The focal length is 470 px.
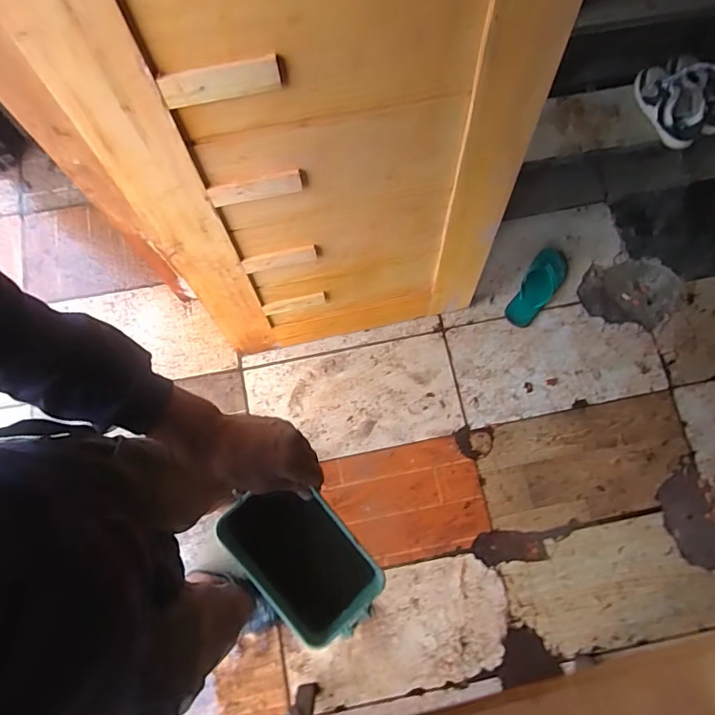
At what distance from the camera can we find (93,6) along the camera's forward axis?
1.671ft

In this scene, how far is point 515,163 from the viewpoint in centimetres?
86.5

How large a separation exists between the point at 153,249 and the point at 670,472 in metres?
1.487

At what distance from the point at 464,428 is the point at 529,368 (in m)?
0.258

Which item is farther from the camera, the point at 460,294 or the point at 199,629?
the point at 460,294

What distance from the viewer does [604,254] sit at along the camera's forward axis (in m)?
1.431

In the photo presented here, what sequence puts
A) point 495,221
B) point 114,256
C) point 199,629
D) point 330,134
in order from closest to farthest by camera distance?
1. point 199,629
2. point 330,134
3. point 495,221
4. point 114,256

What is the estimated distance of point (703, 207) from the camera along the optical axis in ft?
4.669

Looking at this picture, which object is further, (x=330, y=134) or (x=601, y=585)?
(x=601, y=585)

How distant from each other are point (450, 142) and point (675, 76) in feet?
2.900

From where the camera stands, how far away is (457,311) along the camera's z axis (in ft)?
4.626

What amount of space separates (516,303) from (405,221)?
1.898 ft

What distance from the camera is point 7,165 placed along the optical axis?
1468mm

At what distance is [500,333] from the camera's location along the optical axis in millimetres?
1394

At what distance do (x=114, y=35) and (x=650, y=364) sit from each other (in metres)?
1.450

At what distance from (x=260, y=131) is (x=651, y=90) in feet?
3.765

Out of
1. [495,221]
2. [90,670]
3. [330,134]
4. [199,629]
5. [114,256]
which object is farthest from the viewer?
[114,256]

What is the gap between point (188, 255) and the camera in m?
0.920

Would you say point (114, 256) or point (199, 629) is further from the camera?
point (114, 256)

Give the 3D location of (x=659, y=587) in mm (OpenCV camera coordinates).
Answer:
(795, 606, 1239)

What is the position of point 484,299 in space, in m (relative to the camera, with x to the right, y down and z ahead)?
(0.384, -0.175, 1.415)

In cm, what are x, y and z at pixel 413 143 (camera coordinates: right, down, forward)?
(9.5, -36.0, 79.3)

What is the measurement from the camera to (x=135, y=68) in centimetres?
57.8
